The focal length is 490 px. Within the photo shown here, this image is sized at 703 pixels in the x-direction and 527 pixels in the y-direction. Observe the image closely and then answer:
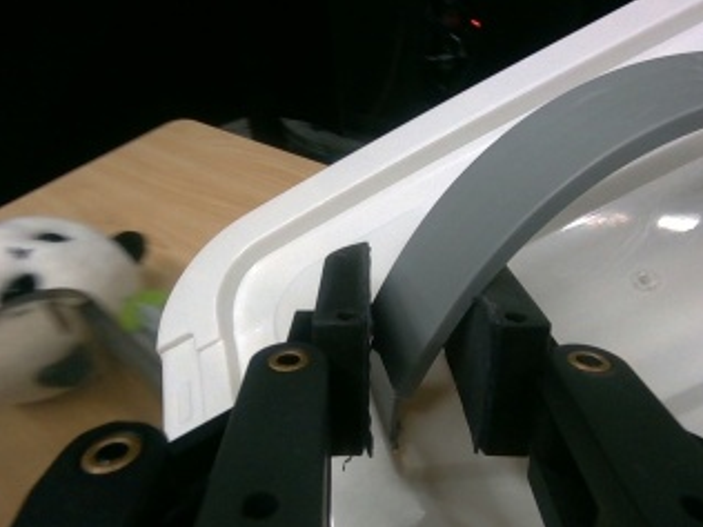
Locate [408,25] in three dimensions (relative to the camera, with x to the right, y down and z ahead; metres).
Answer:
(0.163, -0.683, 1.381)

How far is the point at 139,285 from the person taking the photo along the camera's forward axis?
36.8 cm

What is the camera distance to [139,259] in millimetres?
380

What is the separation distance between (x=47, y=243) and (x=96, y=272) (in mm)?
36

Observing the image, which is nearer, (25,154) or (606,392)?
(606,392)

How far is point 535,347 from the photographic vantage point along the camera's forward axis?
0.07 m

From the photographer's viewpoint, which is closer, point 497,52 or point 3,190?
point 3,190

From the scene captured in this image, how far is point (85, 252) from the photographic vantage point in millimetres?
337

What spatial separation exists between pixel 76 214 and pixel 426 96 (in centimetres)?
128.6

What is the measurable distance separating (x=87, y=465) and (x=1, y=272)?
315 millimetres

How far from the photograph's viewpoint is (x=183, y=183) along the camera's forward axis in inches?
22.02

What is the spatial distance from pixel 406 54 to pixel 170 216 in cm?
114.5

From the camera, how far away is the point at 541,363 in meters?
0.07

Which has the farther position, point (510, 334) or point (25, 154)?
point (25, 154)

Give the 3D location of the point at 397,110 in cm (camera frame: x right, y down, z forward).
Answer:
(14.7, -49.4, 155.3)

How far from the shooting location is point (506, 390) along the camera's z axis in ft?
0.24

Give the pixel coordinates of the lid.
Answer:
(270,274)

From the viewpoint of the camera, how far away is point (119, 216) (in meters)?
0.52
